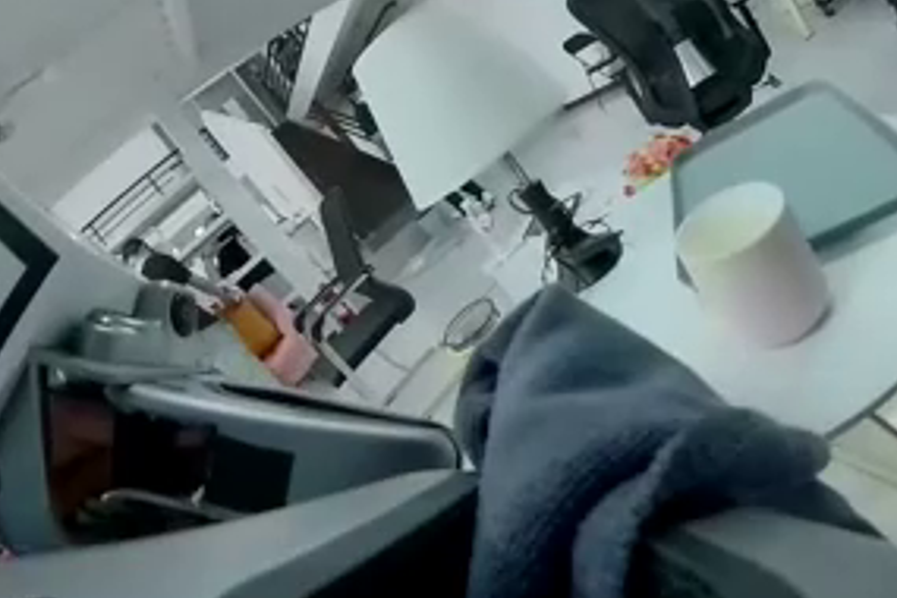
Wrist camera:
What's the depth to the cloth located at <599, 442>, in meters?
Somewhere near 0.079 meters.
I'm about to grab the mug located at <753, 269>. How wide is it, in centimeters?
Close to 7.6 centimeters.
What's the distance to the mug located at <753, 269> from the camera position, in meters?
Approximately 0.274 meters.
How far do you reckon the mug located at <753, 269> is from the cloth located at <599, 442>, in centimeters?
Somewhere around 23.7 centimeters.
